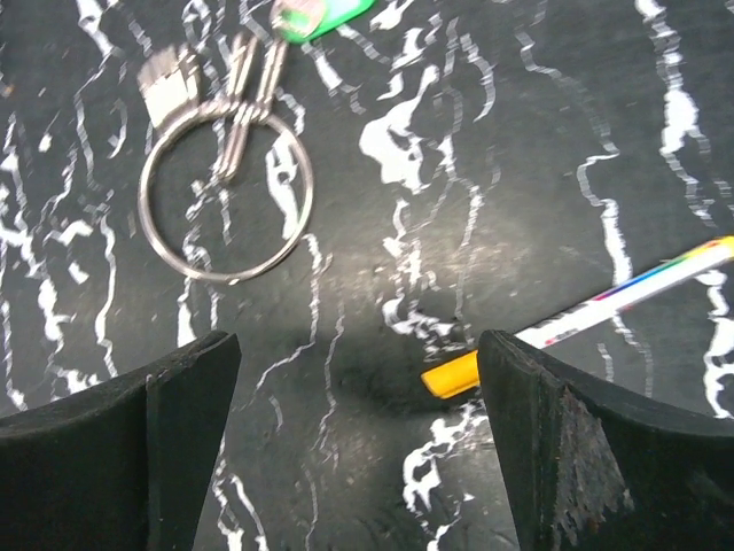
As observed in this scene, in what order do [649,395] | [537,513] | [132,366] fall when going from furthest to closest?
[132,366], [649,395], [537,513]

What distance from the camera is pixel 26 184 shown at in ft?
0.732

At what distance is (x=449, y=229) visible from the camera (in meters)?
0.203

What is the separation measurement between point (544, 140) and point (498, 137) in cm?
2.0

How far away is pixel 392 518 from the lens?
0.658 feet

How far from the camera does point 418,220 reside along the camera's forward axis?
0.204m

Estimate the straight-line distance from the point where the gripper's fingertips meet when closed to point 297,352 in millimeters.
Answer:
65

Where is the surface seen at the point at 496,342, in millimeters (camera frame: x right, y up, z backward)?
(37, -18, -130)

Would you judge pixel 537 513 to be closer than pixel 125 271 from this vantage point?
Yes

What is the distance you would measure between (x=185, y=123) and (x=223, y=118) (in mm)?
18

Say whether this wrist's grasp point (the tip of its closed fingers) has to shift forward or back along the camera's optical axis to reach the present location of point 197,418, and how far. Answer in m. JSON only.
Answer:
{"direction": "back", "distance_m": 0.040}

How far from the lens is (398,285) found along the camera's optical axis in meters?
0.204

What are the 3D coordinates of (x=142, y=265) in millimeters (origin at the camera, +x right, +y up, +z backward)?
(-108, 7, -216)

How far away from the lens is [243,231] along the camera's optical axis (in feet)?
0.695

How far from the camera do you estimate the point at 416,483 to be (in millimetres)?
200

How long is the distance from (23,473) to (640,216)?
0.220 metres

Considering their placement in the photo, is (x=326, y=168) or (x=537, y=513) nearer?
(x=537, y=513)

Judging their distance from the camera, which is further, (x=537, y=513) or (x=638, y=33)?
(x=638, y=33)

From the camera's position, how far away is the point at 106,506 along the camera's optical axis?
70 millimetres

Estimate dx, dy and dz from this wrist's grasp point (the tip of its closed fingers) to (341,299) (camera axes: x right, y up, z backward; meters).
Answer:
(-0.004, 0.008, -0.057)

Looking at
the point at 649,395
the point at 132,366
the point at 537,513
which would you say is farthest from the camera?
the point at 132,366

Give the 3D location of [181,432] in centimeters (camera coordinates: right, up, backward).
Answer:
(-4.1, -3.4, -9.9)

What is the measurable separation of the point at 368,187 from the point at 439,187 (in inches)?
1.27

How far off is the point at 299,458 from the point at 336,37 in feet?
0.644

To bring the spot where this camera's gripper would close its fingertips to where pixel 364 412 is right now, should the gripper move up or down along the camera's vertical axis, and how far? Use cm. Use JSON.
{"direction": "down", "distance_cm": 4.3}

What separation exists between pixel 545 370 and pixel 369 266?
114 mm

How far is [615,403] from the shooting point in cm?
8.1
